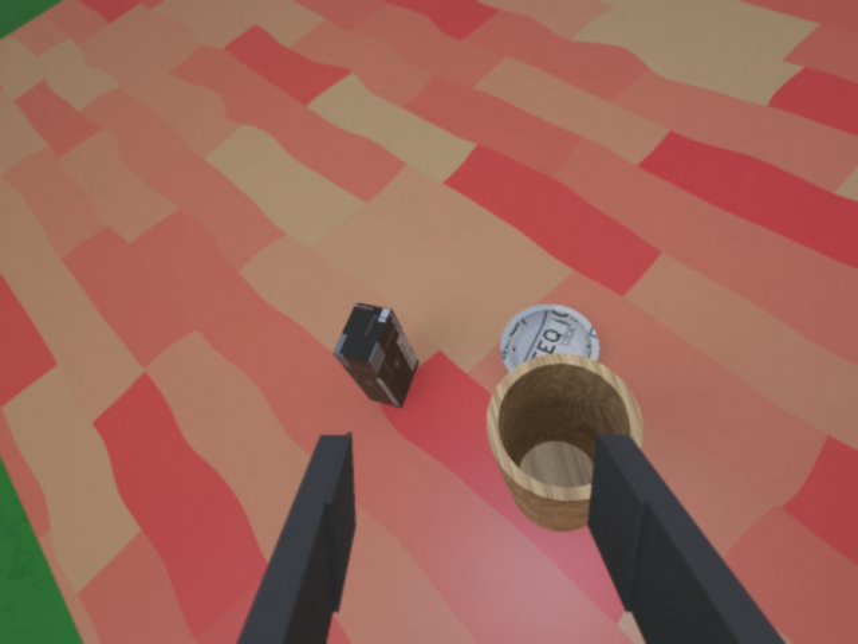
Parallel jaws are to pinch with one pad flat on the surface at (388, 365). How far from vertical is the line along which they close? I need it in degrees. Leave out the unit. 90
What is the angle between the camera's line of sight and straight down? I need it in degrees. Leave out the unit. 31
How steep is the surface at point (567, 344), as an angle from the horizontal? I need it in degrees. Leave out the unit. 0
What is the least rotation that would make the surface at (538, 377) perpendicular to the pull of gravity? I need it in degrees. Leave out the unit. 89
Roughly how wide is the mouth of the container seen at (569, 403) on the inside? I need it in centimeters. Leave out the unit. 4.9
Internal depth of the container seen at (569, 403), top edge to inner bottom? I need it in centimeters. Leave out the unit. 10.2
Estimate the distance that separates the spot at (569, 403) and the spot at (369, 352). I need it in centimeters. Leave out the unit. 10.4
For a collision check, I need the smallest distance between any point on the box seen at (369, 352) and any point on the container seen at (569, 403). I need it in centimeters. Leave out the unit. 7.4
